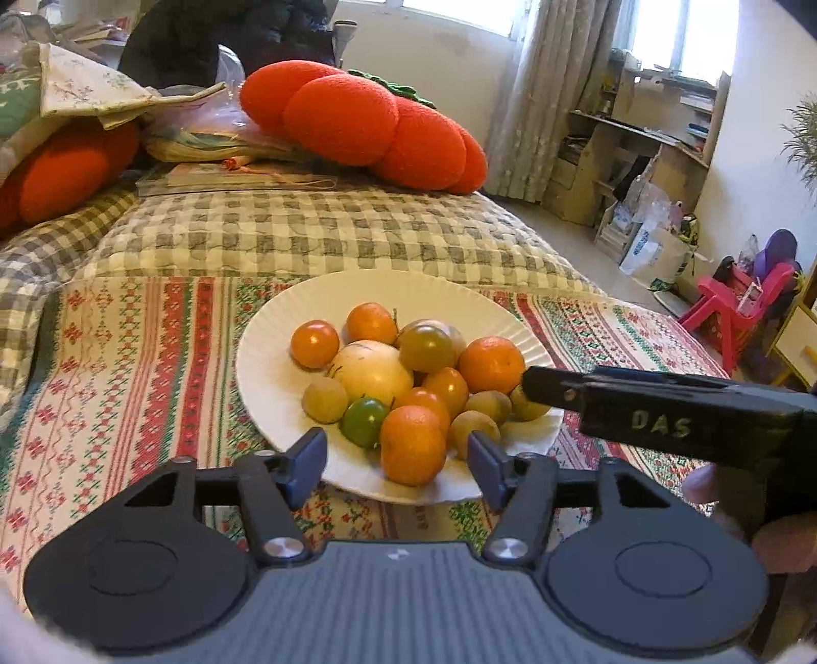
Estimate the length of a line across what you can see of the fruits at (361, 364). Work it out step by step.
True span ≈ 4.5 cm
Edge pixels: (344, 346), (394, 399)
Span in pixels = sqrt((394 - 344)^2 + (399 - 346)^2) = 73 px
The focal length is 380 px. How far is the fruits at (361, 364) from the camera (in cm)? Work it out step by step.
Depth = focal length * true span / span in pixels = 380 * 4.5 / 73 = 23.4 cm
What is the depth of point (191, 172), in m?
0.383
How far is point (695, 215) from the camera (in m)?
1.400
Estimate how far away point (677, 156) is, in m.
1.343
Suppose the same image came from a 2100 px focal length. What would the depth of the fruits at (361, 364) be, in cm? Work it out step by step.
Depth = focal length * true span / span in pixels = 2100 * 4.5 / 73 = 129.5 cm
